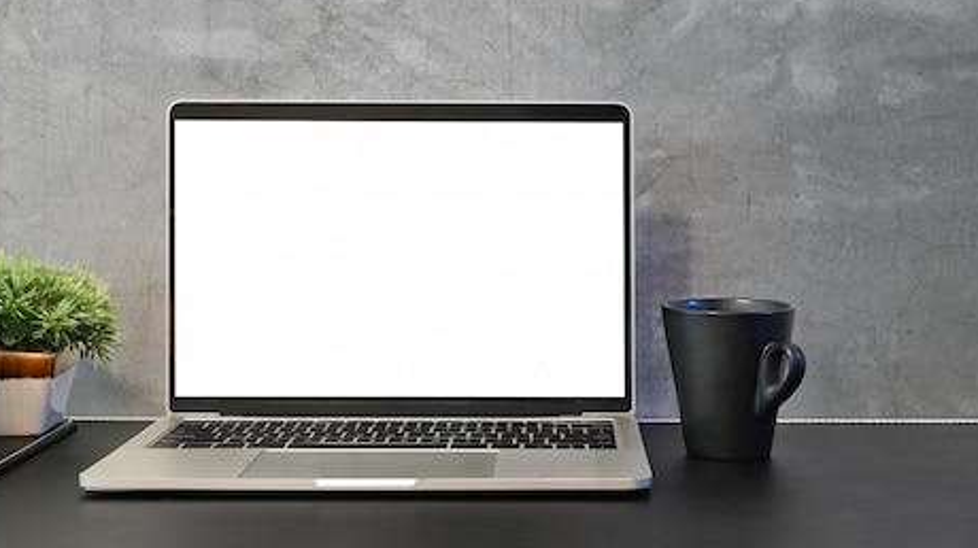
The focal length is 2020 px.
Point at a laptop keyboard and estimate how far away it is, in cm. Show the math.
Position in the image: (390, 432)
Endpoints: (152, 444), (615, 436)
Apparent size = √((615 - 152)² + (444 - 436)²) = 463 px
Actual size ≈ 28.2 cm
Distance = focal length · actual size / apparent size = 2020 · 28.2 / 463 = 123.0 cm
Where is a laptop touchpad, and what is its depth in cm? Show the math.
Position in the image: (371, 466)
Endpoints: (243, 472), (494, 464)
Apparent size = √((494 - 243)² + (472 - 464)²) = 251 px
Actual size ≈ 14.5 cm
Distance = focal length · actual size / apparent size = 2020 · 14.5 / 251 = 116.7 cm
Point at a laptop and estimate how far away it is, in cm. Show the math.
Position in the image: (394, 302)
Endpoints: (169, 328), (632, 272)
Apparent size = √((632 - 169)² + (328 - 272)²) = 466 px
Actual size ≈ 29.6 cm
Distance = focal length · actual size / apparent size = 2020 · 29.6 / 466 = 128.3 cm
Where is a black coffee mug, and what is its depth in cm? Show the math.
Position in the image: (732, 372)
Endpoints: (730, 298), (734, 457)
Apparent size = √((734 - 730)² + (457 - 298)²) = 159 px
Actual size ≈ 9.6 cm
Distance = focal length · actual size / apparent size = 2020 · 9.6 / 159 = 122.0 cm
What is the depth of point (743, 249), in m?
1.364
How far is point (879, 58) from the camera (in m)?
1.364
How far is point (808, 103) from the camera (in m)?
1.364
